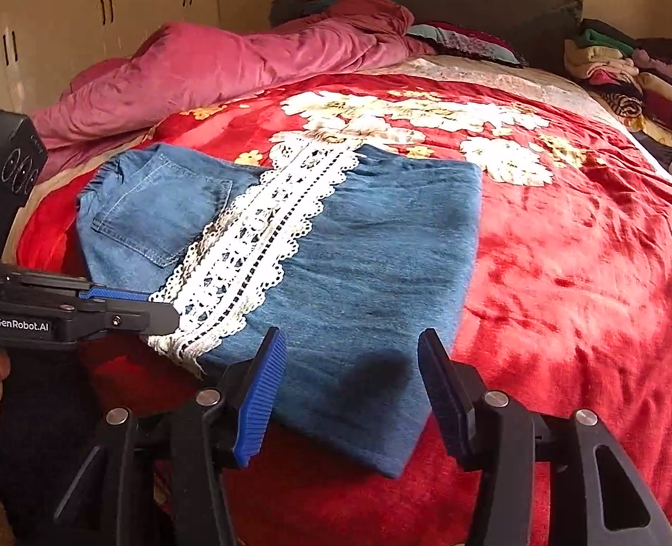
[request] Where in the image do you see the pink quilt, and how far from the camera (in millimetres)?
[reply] [229, 64], 517 mm
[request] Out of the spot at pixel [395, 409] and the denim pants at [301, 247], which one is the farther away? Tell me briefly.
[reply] The farther one is the denim pants at [301, 247].
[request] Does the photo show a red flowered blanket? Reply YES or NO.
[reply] YES.
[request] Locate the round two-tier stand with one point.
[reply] I can't see the round two-tier stand here.
